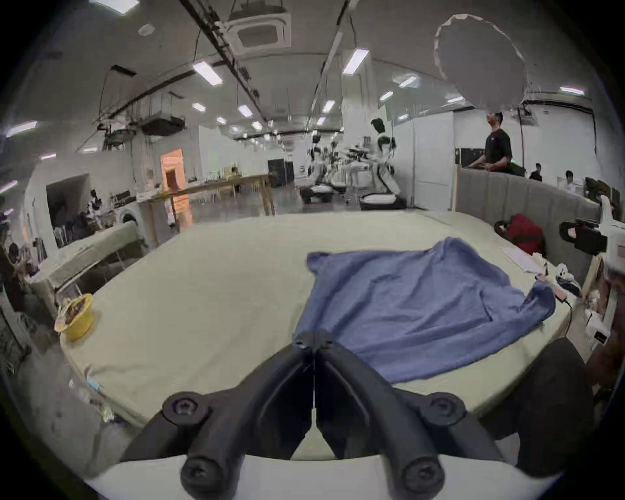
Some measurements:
Subtracting the depth of point x=292, y=253 from that of point x=398, y=202 gives 184 centimeters.
In this image, the depth of point x=211, y=294 is roughly 42 centimeters.
When point x=361, y=312 and point x=390, y=186 are compared by camera distance, the farther is point x=390, y=186.
